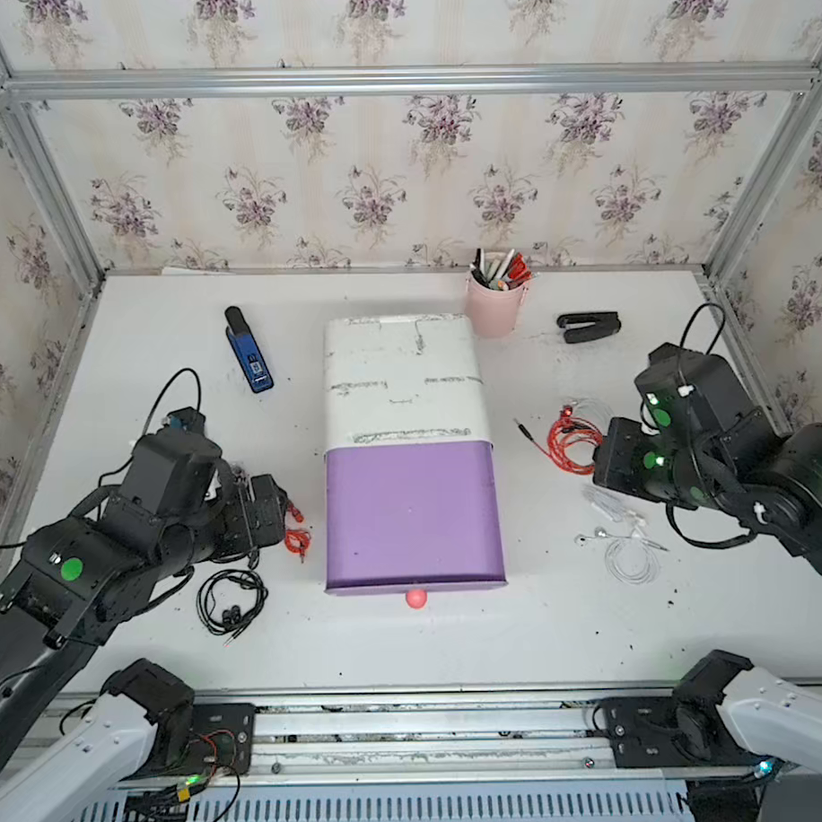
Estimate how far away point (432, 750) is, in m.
0.74
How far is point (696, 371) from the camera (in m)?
0.48
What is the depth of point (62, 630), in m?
0.43
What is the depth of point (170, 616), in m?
0.84
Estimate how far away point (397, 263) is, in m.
1.26
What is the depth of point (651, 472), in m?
0.57
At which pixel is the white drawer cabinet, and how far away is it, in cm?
(384, 378), 79.7 cm
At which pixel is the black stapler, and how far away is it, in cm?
(599, 323), 113.0 cm
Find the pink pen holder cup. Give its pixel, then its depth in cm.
(498, 284), 104.3 cm
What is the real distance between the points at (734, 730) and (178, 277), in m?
1.07
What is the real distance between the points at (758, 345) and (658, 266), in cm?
22.9
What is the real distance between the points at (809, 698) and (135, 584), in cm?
58.9
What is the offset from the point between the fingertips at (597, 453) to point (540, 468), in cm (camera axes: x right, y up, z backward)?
-5.8, -1.8, -1.0
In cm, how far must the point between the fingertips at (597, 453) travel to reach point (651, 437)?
11.4
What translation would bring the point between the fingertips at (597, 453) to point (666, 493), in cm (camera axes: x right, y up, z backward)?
1.4, -0.8, 14.0
